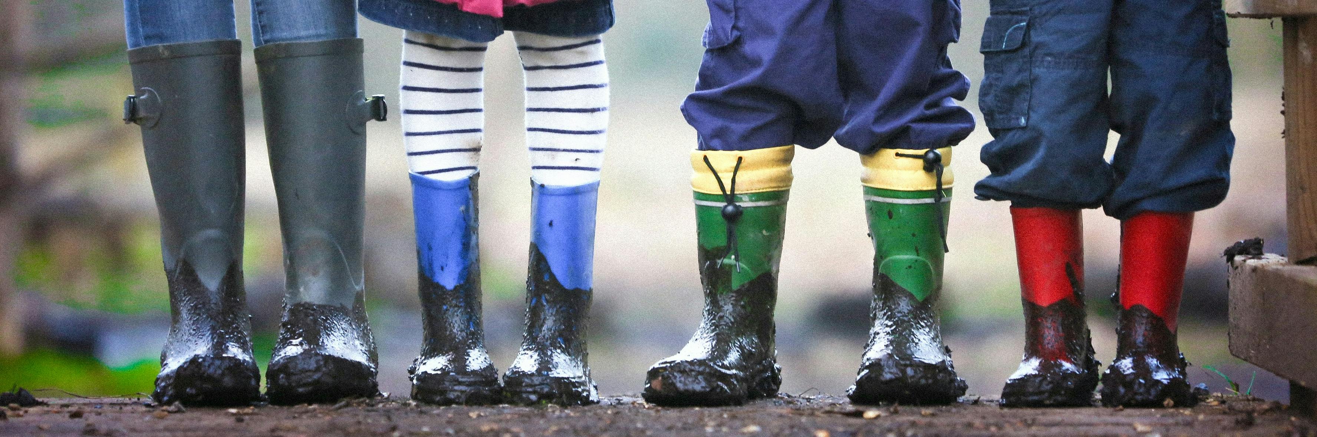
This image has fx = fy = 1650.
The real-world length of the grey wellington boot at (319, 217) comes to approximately 38 centimeters.
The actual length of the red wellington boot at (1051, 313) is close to 21 centimeters.
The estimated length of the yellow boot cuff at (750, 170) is 11 centimeters.
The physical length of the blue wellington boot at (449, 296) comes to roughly 24 centimeters.
